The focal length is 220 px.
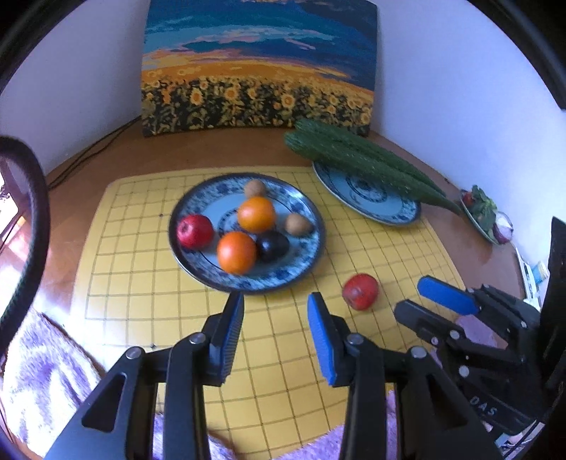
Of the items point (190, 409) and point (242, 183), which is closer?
point (190, 409)

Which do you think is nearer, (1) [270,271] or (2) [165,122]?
(1) [270,271]

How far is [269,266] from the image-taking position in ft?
0.613

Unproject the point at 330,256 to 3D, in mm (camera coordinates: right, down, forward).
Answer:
(56, 14, 210)

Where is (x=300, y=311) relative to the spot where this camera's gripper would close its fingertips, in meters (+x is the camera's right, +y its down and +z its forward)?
(0.022, 0.022, 0.040)

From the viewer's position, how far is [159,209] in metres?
0.211

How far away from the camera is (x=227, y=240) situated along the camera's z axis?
6.35 inches

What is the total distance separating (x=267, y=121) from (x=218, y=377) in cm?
41.0

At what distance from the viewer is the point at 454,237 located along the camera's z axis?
28.0cm

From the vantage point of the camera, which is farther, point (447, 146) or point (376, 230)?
point (447, 146)

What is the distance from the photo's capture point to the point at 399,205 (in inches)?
10.93

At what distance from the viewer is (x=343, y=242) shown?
0.223 meters

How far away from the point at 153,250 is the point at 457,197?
61.9 cm

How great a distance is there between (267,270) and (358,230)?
12.3cm

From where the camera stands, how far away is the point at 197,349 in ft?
0.232

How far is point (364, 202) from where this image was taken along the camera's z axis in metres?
0.265

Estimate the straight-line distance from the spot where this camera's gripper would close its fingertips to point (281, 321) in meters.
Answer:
0.044

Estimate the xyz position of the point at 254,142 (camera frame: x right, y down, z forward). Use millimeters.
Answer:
(-32, -163, 331)

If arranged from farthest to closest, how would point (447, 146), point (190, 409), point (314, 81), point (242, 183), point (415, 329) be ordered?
point (447, 146) → point (314, 81) → point (242, 183) → point (415, 329) → point (190, 409)

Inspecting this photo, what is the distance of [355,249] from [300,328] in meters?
0.106

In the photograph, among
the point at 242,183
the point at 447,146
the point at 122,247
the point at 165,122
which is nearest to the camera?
the point at 122,247

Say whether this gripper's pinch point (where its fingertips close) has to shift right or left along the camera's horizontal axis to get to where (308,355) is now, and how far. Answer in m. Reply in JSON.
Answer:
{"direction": "right", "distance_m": 0.027}

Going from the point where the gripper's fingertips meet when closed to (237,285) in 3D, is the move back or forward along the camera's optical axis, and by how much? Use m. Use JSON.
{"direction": "forward", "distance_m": 0.035}

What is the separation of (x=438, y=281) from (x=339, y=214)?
141 mm

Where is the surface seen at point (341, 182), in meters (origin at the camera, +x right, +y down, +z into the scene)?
(0.094, -0.083, 0.283)

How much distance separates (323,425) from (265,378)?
0.196 ft

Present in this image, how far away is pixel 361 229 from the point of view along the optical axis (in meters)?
0.241
